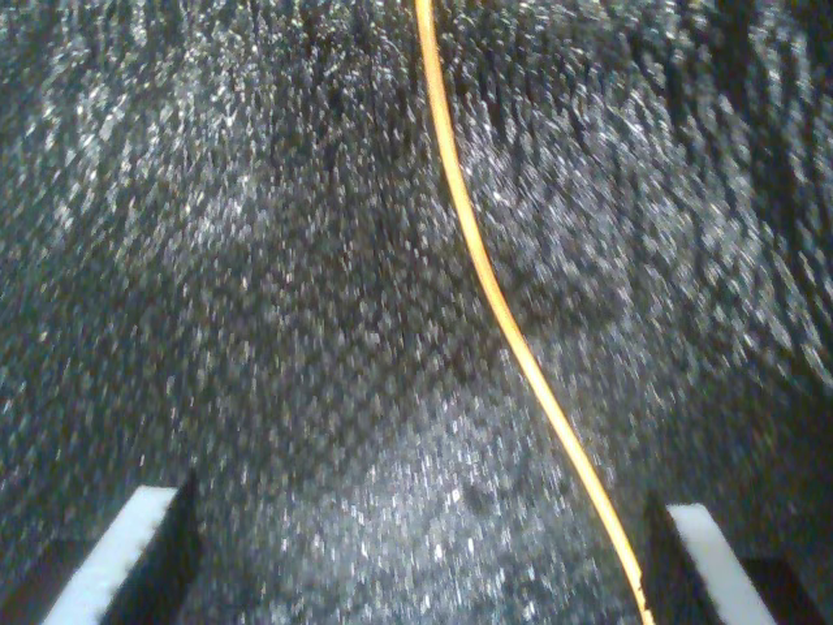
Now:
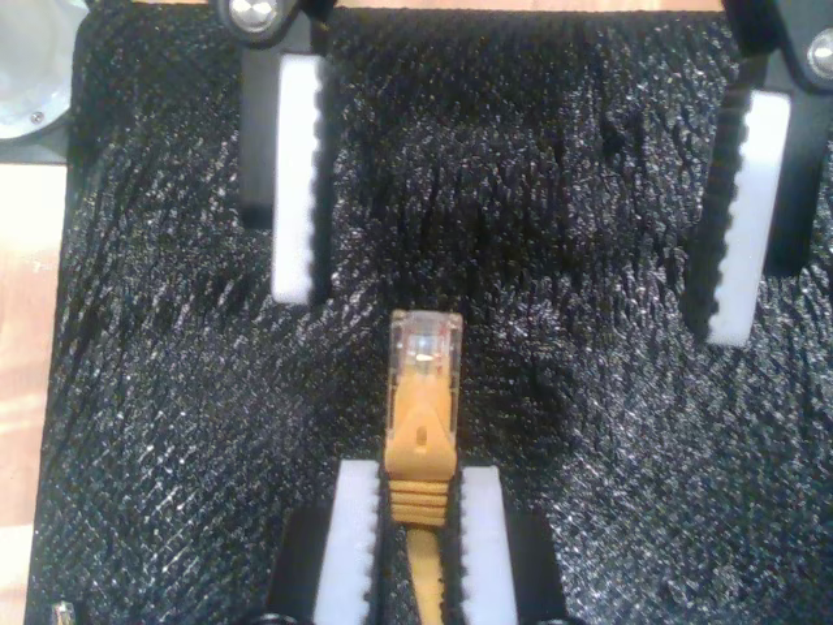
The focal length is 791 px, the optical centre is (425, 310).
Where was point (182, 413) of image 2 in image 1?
out of view
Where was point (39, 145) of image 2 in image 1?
out of view
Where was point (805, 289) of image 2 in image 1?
[638, 92]
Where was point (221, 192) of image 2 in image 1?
out of view
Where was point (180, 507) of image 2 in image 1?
out of view
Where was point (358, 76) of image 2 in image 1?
out of view
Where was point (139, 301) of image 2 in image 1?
out of view
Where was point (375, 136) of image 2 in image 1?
out of view
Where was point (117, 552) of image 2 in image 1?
out of view
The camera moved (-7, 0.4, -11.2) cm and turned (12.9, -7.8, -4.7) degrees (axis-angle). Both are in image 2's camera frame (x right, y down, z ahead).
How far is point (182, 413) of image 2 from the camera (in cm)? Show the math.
Same point in image 1: out of view, so can't triangulate
Depth by eye ≈ 44.3 cm
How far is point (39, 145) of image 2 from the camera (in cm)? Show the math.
Same point in image 1: out of view, so can't triangulate
Depth by eye ≈ 55.4 cm
